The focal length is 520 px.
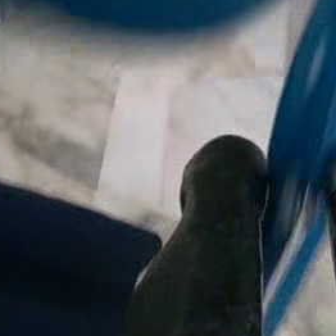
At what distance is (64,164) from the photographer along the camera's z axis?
0.945m

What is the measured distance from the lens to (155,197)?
876 mm

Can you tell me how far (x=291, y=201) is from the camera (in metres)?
0.100

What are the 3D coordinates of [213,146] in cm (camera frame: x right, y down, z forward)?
(0.9, -0.4, 10.6)

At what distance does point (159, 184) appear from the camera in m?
0.881

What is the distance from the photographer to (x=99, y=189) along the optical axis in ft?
2.993

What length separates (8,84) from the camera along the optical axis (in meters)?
1.030

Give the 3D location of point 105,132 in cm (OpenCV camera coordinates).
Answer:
(-10.4, -6.2, 93.8)

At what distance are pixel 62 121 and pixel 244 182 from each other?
0.911 m

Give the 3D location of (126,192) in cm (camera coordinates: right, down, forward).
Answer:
(-6.5, 4.1, 89.4)

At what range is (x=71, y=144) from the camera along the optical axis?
3.127 feet

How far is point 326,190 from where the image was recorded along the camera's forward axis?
93mm

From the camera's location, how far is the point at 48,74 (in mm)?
1010
